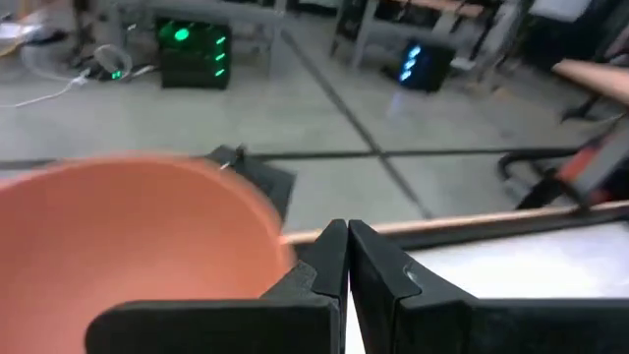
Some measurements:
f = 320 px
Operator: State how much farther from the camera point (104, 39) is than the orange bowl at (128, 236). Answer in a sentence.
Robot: The camera's distance to point (104, 39) is greater than its distance to the orange bowl at (128, 236) by 7 ft.
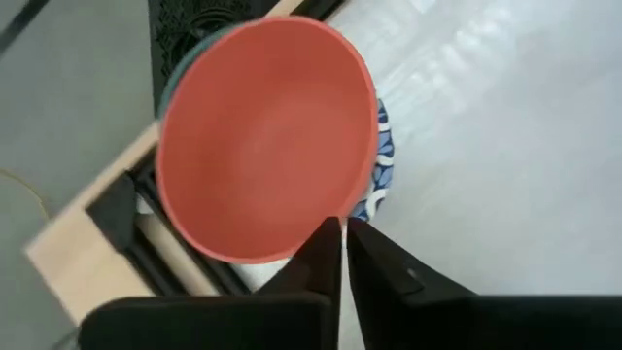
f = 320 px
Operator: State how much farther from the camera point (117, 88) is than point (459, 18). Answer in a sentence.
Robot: The camera's distance to point (117, 88) is greater than its distance to point (459, 18) by 3 ft.
